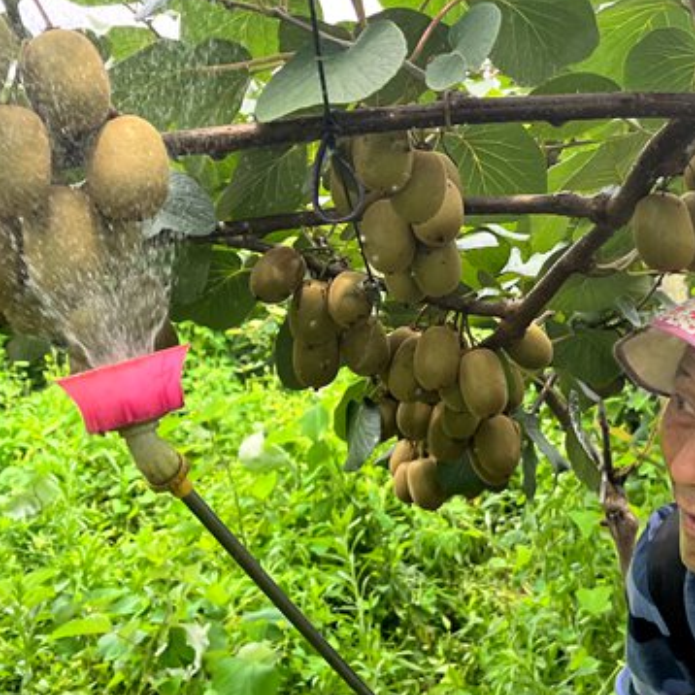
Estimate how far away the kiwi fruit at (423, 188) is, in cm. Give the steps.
Edge pixels: (440, 154), (406, 222)
Real span ~ 7.5 cm
Span in pixels = sqrt((440 - 406)**2 + (222 - 154)**2) = 76 px
Focal length ~ 1240 px
Distance from the camera = focal length * real span / span in pixels = 1240 * 7.5 / 76 = 122.4 cm
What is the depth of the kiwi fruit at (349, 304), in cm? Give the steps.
Edge pixels: (345, 271), (345, 330)
Real span ~ 7.3 cm
Span in pixels = 330 - 271 = 59 px
Distance from the camera = focal length * real span / span in pixels = 1240 * 7.3 / 59 = 153.4 cm
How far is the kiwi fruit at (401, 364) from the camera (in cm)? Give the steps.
Edge pixels: (405, 327), (406, 401)
Real span ~ 10.2 cm
Span in pixels = sqrt((406 - 405)**2 + (401 - 327)**2) = 74 px
Distance from the camera = focal length * real span / span in pixels = 1240 * 10.2 / 74 = 170.9 cm
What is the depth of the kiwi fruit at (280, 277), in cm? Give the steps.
Edge pixels: (277, 245), (277, 303)
Real span ~ 7.0 cm
Span in pixels = 303 - 245 = 58 px
Distance from the camera = focal length * real span / span in pixels = 1240 * 7.0 / 58 = 149.7 cm
